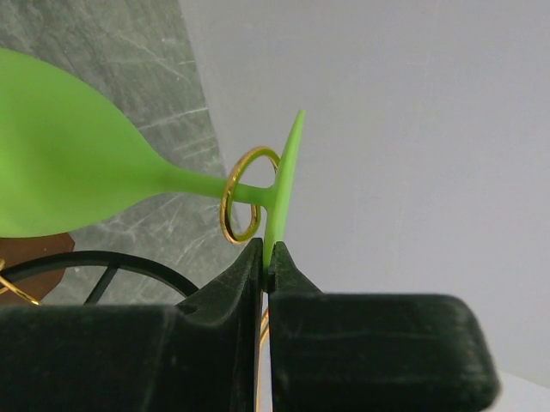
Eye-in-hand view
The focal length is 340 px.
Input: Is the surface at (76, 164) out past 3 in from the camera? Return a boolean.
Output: True
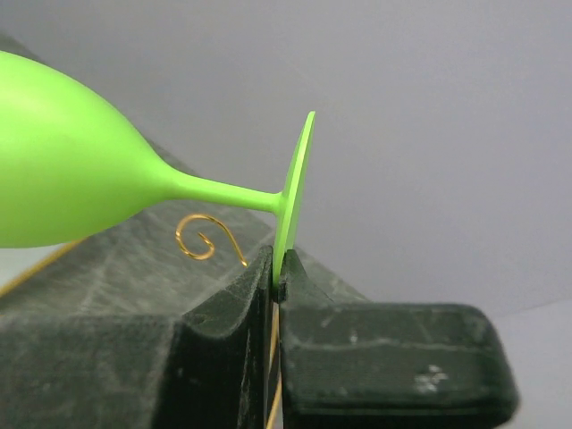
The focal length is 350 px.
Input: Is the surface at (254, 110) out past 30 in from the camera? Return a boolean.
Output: False
